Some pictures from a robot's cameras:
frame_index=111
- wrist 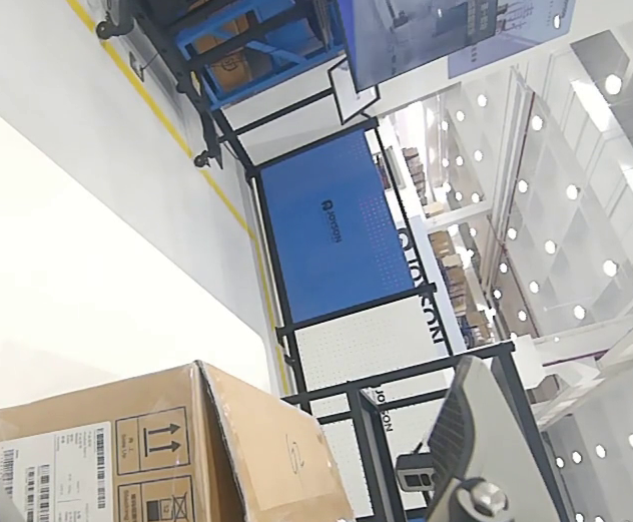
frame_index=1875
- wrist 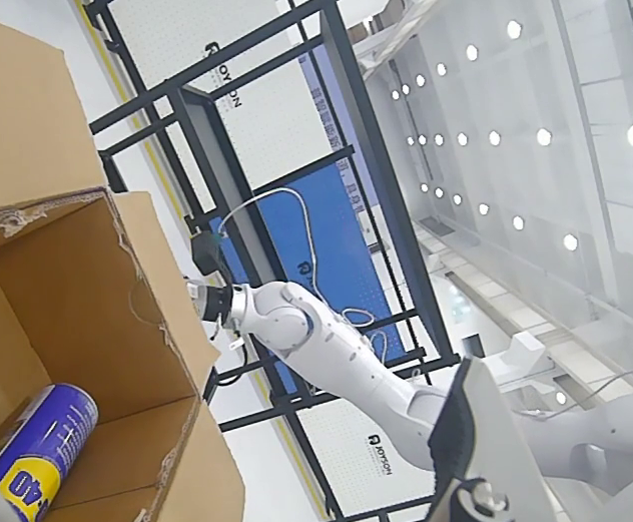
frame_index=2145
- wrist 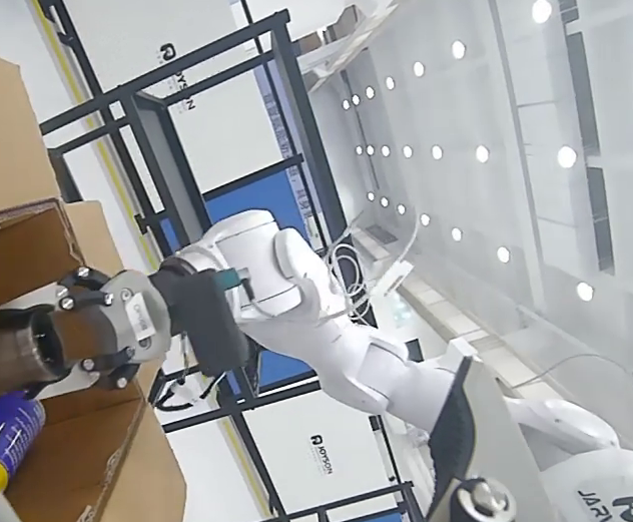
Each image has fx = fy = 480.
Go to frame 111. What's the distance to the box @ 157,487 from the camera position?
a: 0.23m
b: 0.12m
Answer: a
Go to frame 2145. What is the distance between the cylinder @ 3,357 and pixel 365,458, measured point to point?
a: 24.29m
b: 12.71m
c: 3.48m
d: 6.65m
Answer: c
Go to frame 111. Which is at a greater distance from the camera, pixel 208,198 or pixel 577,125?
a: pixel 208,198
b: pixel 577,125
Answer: b
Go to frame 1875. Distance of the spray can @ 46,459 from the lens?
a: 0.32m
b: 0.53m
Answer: a
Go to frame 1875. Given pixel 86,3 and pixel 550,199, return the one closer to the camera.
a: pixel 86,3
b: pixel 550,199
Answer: a
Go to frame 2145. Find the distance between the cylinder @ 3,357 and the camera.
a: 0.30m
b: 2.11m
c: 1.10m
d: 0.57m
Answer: a
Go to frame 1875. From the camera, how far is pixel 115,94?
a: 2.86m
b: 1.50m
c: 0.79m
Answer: a
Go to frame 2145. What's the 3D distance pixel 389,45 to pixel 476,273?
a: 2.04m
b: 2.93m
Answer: b
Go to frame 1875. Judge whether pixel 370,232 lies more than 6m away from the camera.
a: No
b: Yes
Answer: a
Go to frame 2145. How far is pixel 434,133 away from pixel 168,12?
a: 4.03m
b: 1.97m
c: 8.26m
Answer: a
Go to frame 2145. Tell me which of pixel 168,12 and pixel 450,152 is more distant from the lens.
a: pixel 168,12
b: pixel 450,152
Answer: b
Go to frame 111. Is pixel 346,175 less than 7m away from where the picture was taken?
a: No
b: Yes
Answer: b
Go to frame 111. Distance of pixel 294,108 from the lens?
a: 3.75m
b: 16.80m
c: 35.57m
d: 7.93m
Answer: a
